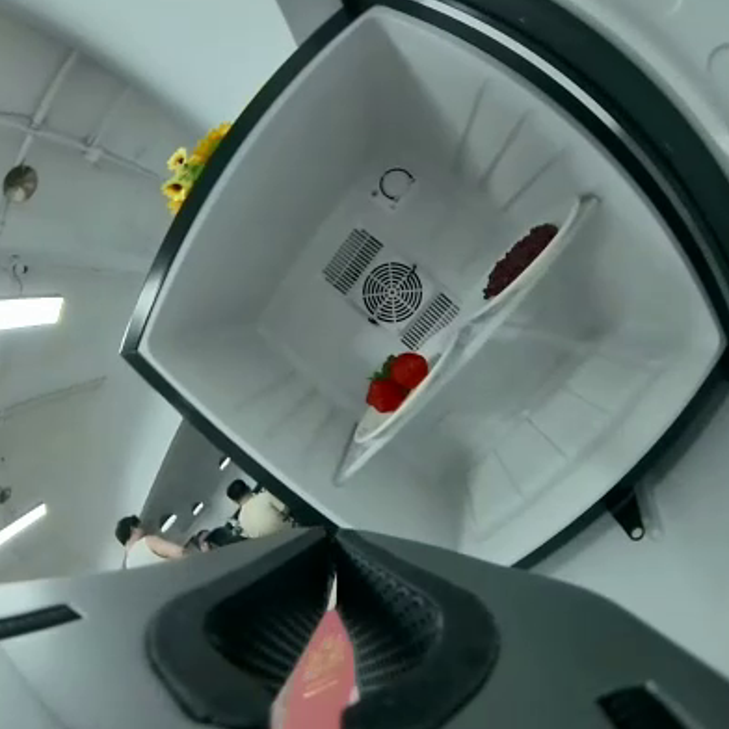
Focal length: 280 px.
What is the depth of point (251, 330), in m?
0.412
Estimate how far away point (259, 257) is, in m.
0.304
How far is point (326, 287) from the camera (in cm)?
39.1
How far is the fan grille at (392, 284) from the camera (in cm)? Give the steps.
Real size ≈ 8.5 cm
Opposite edges: (392, 263), (392, 324)
Size in the image = 324 - 263 = 61 px
Distance from the camera = focal length * real size / size in the image = 280 * 8.5 / 61 = 39.0 cm
